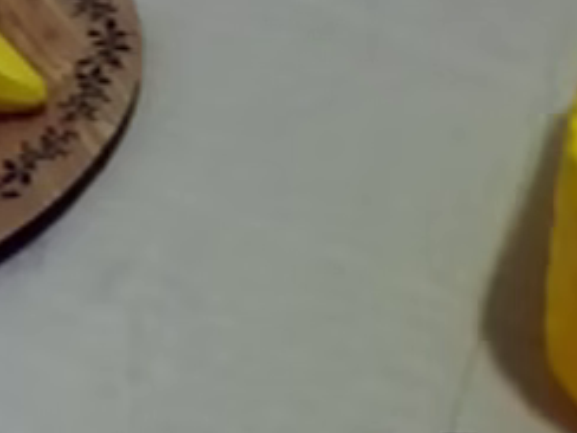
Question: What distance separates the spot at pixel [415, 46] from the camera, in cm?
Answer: 47.2 cm

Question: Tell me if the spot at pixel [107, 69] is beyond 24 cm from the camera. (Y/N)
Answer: Y

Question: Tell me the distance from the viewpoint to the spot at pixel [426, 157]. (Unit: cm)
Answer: 41.1 cm

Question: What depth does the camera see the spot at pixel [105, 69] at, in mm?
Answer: 401 mm

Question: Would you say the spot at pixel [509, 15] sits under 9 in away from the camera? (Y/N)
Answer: N

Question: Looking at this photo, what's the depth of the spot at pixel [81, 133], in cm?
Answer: 37.2 cm

